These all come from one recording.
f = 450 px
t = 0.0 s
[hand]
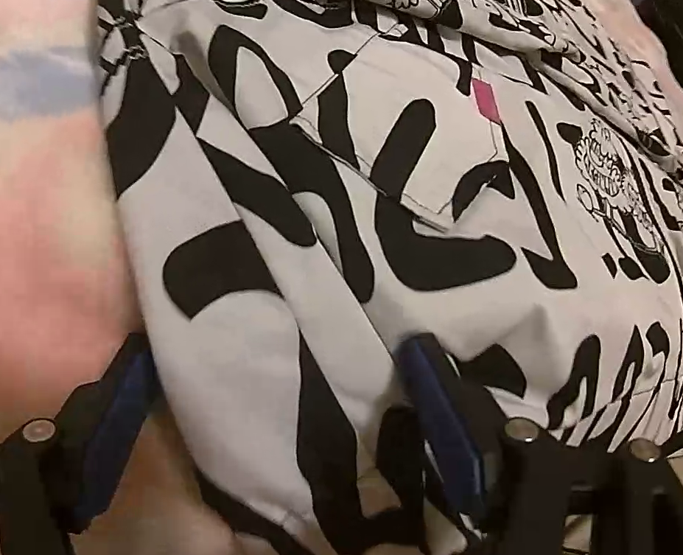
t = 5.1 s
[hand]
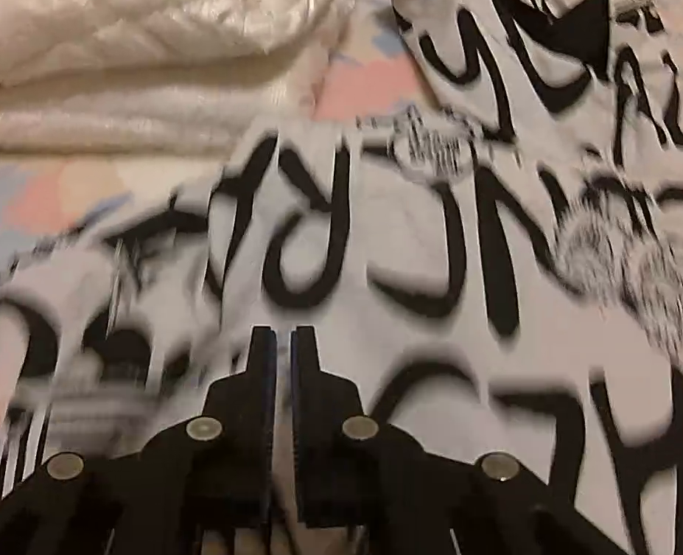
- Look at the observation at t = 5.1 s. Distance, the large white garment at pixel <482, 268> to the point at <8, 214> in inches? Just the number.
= 10
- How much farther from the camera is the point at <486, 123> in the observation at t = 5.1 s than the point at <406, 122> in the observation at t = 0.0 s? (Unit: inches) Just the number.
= 4
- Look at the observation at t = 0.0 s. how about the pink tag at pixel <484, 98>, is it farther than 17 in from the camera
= No
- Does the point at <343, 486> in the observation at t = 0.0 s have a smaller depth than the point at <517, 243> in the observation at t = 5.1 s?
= Yes
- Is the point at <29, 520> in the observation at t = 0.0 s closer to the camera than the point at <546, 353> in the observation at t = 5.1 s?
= Yes
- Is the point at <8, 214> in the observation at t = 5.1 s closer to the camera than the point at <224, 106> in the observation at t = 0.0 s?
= No
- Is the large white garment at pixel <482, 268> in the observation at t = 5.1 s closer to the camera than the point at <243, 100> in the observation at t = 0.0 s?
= No
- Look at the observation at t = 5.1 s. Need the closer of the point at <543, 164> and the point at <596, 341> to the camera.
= point at <596, 341>
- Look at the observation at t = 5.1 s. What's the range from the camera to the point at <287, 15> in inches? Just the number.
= 9
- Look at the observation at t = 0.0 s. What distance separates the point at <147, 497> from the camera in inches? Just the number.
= 4
